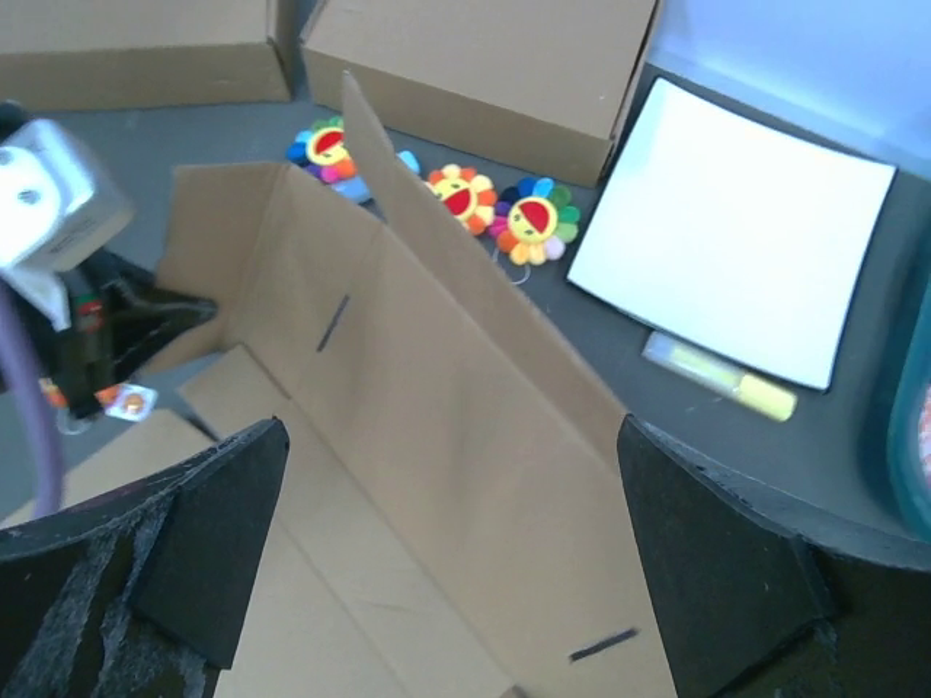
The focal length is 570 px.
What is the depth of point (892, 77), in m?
0.474
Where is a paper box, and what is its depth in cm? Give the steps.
Location: (521, 83)
Endpoints: (312, 92), (633, 92)
Apparent size = 633 - 312 = 321 px
Physical size: about 26.7 cm
Depth = focal length * physical size / apparent size = 570 * 26.7 / 321 = 47.4 cm
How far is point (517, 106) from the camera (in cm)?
43.4
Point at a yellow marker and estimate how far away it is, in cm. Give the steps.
Location: (732, 381)
Endpoints: (648, 342), (793, 410)
Apparent size = sqrt((793 - 648)^2 + (410 - 342)^2) = 160 px
Physical size: about 11.6 cm
Depth = focal length * physical size / apparent size = 570 * 11.6 / 160 = 41.3 cm
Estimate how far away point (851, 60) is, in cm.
47.7
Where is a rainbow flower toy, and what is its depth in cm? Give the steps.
Location: (534, 226)
Endpoints: (498, 244), (571, 200)
Apparent size = sqrt((571 - 498)^2 + (244 - 200)^2) = 85 px
Physical size: about 6.8 cm
Depth = focal length * physical size / apparent size = 570 * 6.8 / 85 = 45.6 cm
